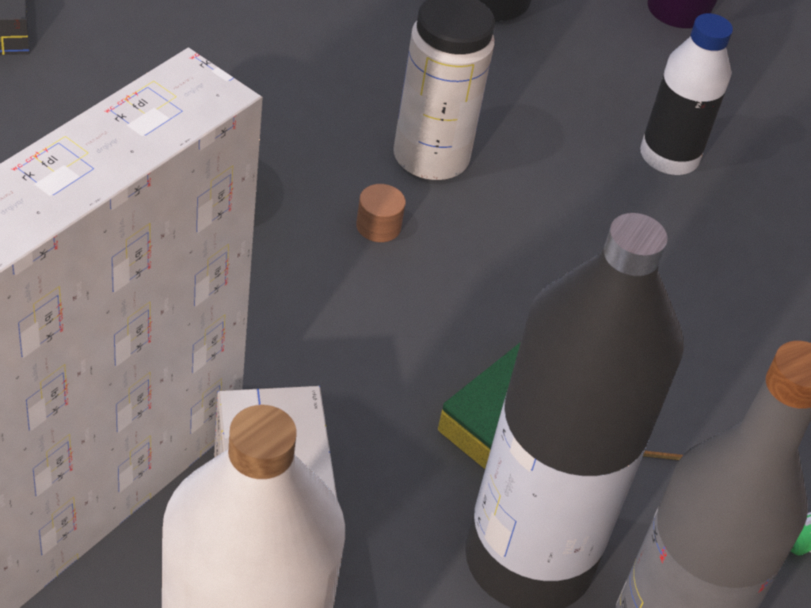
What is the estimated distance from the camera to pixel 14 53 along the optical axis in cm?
130.2

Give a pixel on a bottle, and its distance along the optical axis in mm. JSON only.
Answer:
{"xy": [576, 421], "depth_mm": 862}

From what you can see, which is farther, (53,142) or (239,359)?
(239,359)

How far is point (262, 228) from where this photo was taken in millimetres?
1208

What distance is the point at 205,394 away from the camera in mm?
1012

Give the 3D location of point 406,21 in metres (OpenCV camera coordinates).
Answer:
(0.001, -0.252, 1.395)

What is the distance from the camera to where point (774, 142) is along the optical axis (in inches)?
53.06

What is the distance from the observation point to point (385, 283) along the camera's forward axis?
1.186 m

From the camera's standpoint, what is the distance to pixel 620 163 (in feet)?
4.285

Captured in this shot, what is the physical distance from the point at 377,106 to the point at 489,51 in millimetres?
163

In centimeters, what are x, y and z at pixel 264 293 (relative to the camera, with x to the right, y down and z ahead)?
(-10.5, -0.8, 116.5)

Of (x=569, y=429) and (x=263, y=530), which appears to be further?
(x=569, y=429)

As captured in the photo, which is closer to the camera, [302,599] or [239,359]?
[302,599]

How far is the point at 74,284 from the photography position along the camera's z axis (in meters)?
0.812

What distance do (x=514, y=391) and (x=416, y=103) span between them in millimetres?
377

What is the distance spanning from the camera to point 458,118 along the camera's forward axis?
1.211m

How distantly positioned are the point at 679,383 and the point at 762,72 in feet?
1.269

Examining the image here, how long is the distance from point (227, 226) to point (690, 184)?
0.521 m
